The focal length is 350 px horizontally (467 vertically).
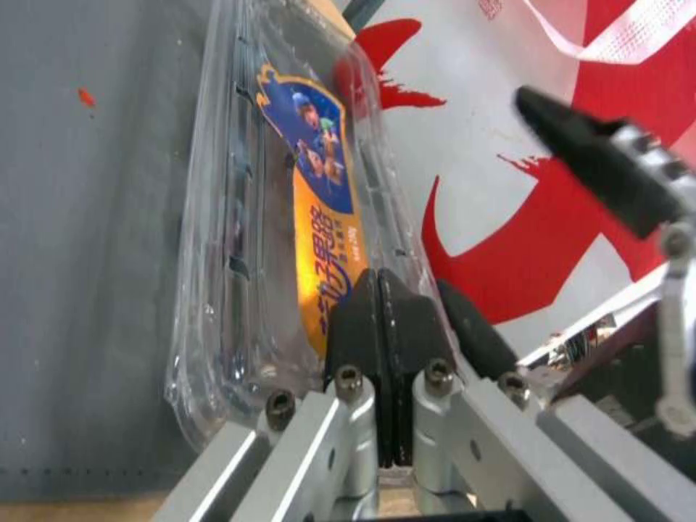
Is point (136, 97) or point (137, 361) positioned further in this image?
point (136, 97)

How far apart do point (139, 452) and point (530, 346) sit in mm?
249

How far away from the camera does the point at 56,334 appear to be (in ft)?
0.288

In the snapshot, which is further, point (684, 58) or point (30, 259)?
point (684, 58)

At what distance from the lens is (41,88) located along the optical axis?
0.371ft

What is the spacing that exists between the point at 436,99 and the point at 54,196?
0.894ft

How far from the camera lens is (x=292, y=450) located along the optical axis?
6.9 centimetres

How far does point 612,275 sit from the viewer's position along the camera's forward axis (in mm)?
229

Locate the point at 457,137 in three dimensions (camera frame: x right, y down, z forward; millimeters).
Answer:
(93, -78, 286)

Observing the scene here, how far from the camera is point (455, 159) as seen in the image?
0.287 m

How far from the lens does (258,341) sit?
0.135m

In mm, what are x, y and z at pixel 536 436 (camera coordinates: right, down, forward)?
(36, 24, 65)

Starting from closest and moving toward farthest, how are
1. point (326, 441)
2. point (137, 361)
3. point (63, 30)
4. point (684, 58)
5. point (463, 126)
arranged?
1. point (326, 441)
2. point (137, 361)
3. point (63, 30)
4. point (684, 58)
5. point (463, 126)

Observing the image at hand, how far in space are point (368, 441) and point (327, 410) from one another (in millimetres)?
18

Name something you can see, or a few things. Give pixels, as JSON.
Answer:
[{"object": "labelled lid", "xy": [320, 217]}]

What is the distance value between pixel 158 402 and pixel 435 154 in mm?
256

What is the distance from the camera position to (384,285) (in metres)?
0.128

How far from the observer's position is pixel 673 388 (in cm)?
11.2
